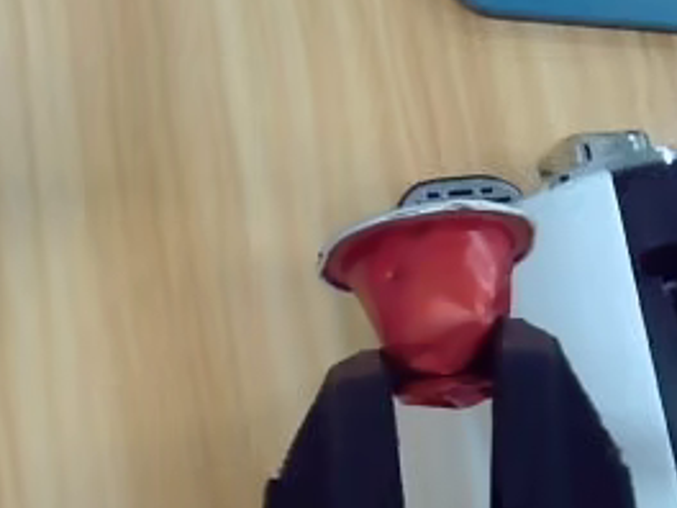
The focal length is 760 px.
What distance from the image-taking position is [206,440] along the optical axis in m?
0.382

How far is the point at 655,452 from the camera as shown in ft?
0.612

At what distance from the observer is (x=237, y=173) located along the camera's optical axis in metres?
0.426

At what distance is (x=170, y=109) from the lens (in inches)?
16.99

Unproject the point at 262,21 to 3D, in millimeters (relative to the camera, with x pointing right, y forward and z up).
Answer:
(-39, 454, 125)

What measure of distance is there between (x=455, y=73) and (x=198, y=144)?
0.153 meters

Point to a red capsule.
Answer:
(426, 291)

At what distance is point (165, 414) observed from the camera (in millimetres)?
384

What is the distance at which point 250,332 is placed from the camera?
401 millimetres

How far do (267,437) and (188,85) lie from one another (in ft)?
0.626

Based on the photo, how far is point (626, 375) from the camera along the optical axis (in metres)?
0.194

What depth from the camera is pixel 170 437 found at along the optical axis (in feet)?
1.247

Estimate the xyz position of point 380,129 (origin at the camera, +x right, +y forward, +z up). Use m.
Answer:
(0.025, 0.446, 0.069)

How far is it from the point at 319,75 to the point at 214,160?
78mm

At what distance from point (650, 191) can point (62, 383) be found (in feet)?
0.952
